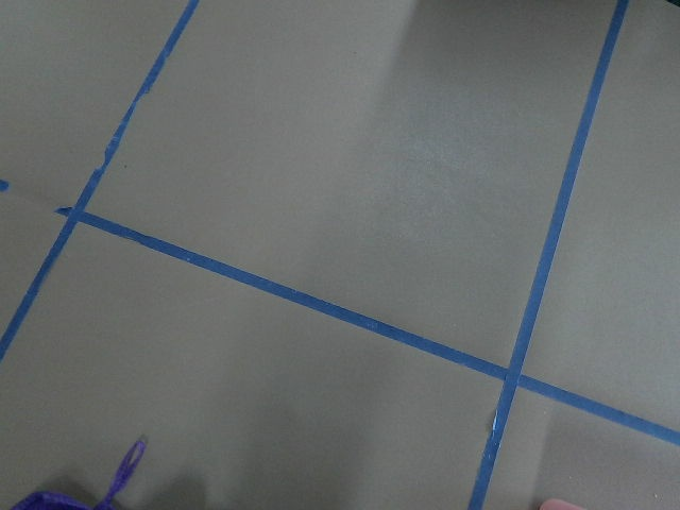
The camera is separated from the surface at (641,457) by 38 cm.
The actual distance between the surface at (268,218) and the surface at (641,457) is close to 35 cm.
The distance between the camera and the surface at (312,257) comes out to 42 cm.
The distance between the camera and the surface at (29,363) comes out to 40 cm.
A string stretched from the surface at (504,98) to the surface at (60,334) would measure 44 cm.
